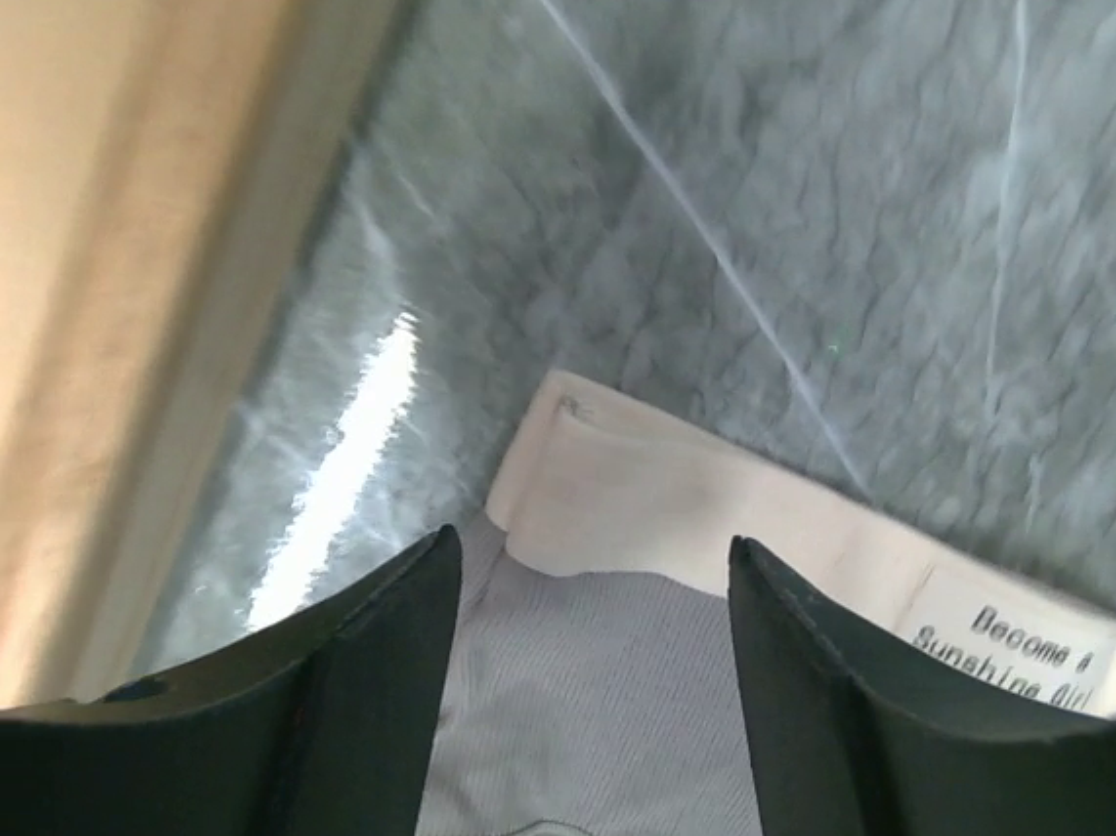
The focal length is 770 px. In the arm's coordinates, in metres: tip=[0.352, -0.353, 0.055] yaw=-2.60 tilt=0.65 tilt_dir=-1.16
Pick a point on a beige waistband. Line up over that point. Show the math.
Beige waistband: pixel (610, 485)
Where the gripper would land: (584, 496)
Error right in the image ≈ 0.006 m
Error up in the image ≈ 0.002 m
Image right, in the arm's axes = (cos(yaw), sin(yaw)) = (cos(-2.60), sin(-2.60)) = (-0.857, -0.516)
Image up, in the arm's axes = (-sin(yaw), cos(yaw)) = (0.516, -0.857)
Move = error right · image right + error up · image up = 0.006 · (-0.857, -0.516) + 0.002 · (0.516, -0.857) = (-0.004, -0.005) m
New position = tip + move = (0.352, -0.353) + (-0.004, -0.005) = (0.348, -0.358) m
Distance to move = √((-0.004)² + (-0.005)²) = 0.006 m
Already lined up (within 0.02 m)? 0.006 < 0.02, so yes
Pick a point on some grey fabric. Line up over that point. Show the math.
Grey fabric: pixel (593, 795)
Where the gripper would land: (584, 496)
Error right in the image ≈ 0.003 m
Error up in the image ≈ -0.088 m
Image right, in the arm's axes = (cos(yaw), sin(yaw)) = (cos(-2.60), sin(-2.60)) = (-0.857, -0.516)
Image up, in the arm's axes = (-sin(yaw), cos(yaw)) = (0.516, -0.857)
Move = error right · image right + error up · image up = 0.003 · (-0.857, -0.516) + (-0.088) · (0.516, -0.857) = (-0.048, 0.074) m
New position = tip + move = (0.352, -0.353) + (-0.048, 0.074) = (0.304, -0.279) m
Distance to move = √((-0.048)² + 0.074²) = 0.088 m
Already lined up (within 0.02 m)? 0.088 ≥ 0.02, so no
